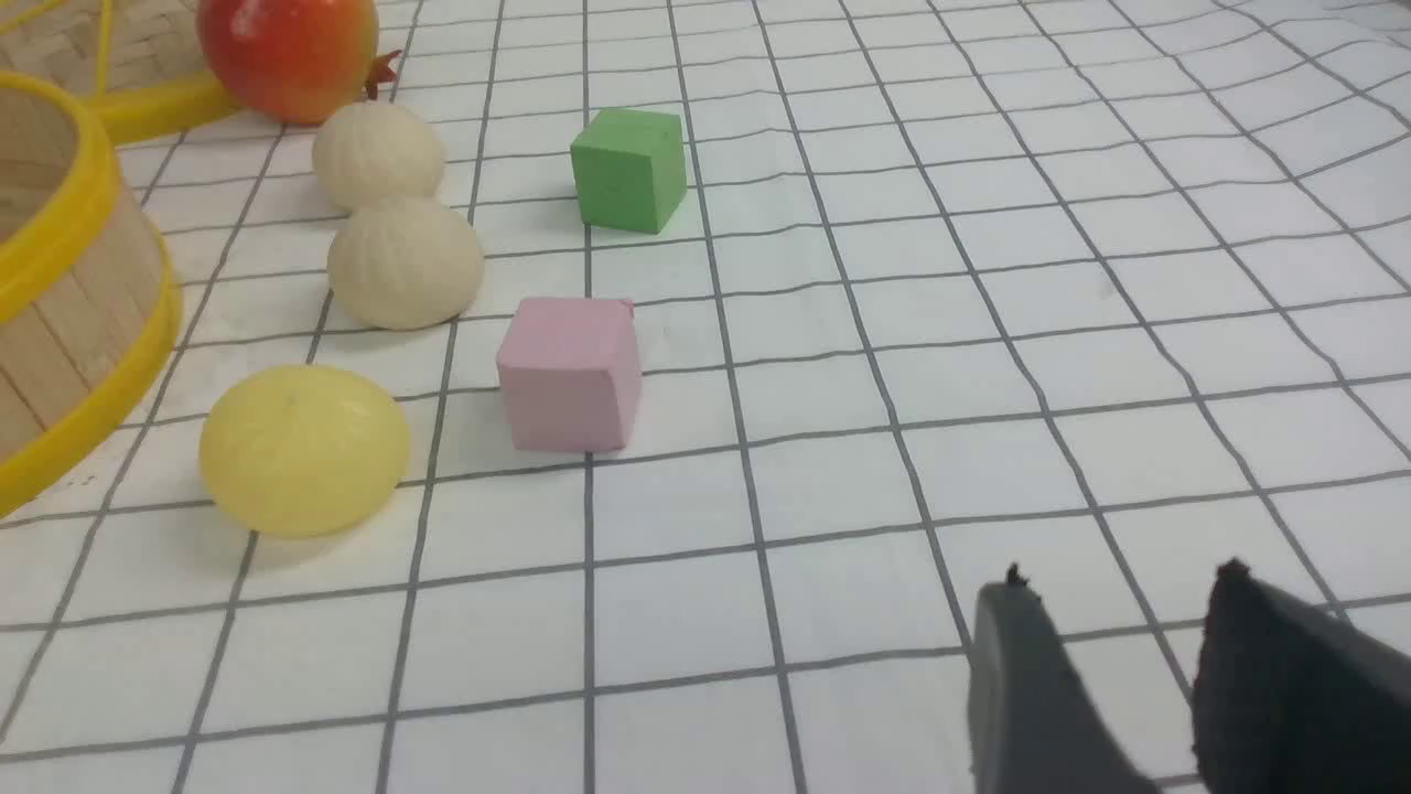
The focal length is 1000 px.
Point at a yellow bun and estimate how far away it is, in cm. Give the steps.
Location: (305, 437)
Edge pixels: (304, 365), (304, 536)
Apparent span = 536 - 365 = 171 px
Actual span ≈ 4.8 cm
Distance = focal length · actual span / apparent span = 1000 · 4.8 / 171 = 28.1 cm
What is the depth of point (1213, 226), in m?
0.383
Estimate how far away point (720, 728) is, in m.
0.239
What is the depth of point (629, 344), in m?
0.306
